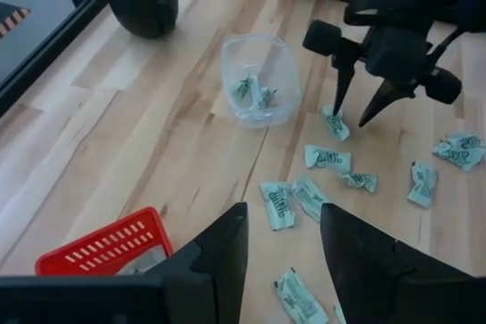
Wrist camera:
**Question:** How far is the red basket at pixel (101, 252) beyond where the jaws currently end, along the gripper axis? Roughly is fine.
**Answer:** 6 inches in the pointing direction.

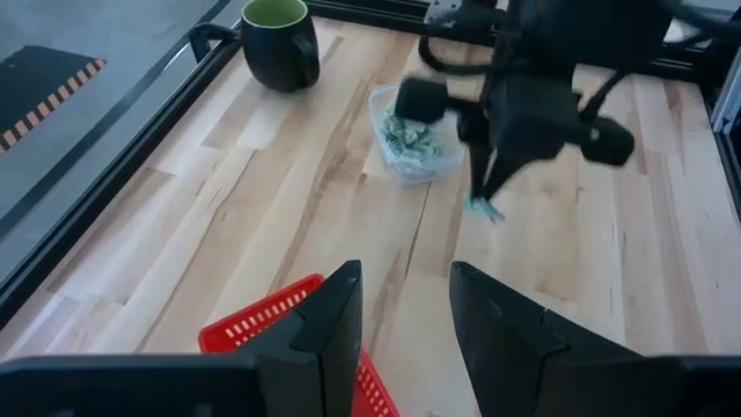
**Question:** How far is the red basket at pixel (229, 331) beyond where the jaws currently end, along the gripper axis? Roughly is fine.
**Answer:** 7 inches in the pointing direction.

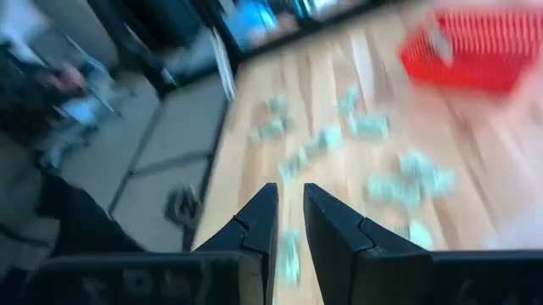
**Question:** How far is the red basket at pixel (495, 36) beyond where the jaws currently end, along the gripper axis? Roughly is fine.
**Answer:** 12 inches in the pointing direction.

